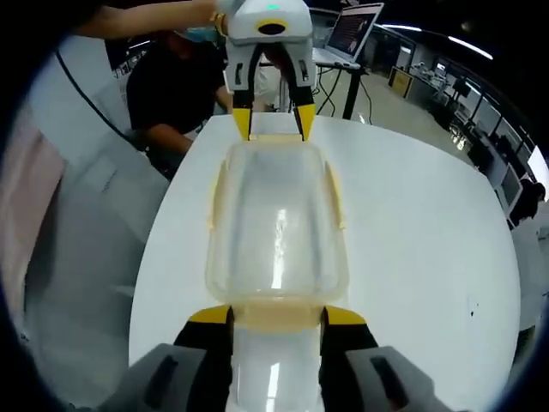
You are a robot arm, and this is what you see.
(1) What is the depth value of the surface at 363,130 (metres)? Reply in plain English.
Solution: It's roughly 0.379m from the lens.
(2) what is distance between the surface at 365,348 and the surface at 259,341
In metres, please. Reply in plain English.
Solution: roughly 0.148m
(3) distance from camera to the surface at 183,133 (metres)? Reply in plain English.
Solution: That's 0.597m.
(4) The surface at 363,130 to the surface at 183,133, how far (metres)? Reply in plain English.
Solution: Approximately 0.641m.
(5) Could you tell me how far apart the surface at 181,253 and the surface at 203,353 really are (metres)? Reply in plain English.
Solution: Estimated: 0.193m.
